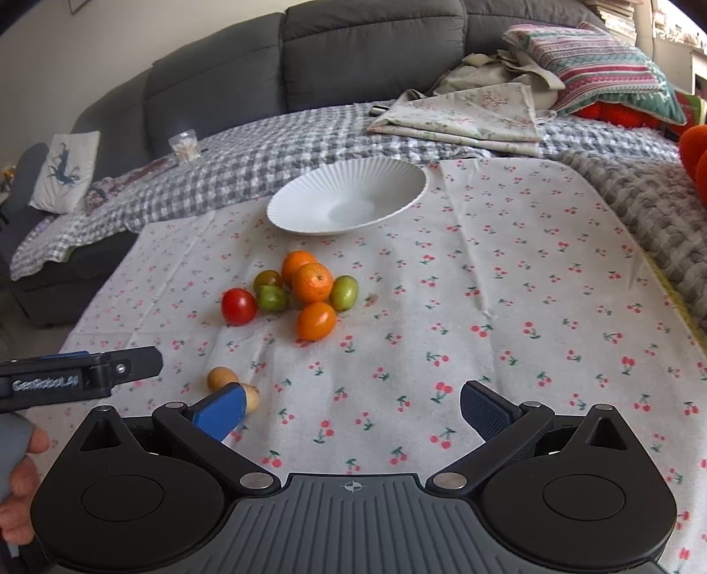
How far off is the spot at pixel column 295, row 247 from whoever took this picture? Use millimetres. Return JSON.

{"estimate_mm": 403}

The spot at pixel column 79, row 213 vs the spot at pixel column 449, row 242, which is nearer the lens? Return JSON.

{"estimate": "spot at pixel column 449, row 242"}

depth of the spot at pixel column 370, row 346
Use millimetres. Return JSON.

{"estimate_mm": 272}

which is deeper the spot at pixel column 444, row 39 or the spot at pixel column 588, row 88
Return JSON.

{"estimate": "spot at pixel column 444, row 39"}

